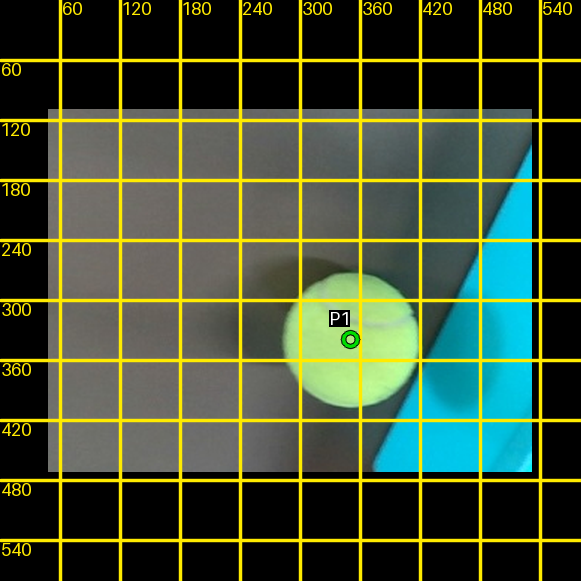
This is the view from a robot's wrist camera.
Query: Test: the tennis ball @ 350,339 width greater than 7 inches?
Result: no
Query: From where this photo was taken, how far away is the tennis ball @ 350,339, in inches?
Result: 10.9 inches
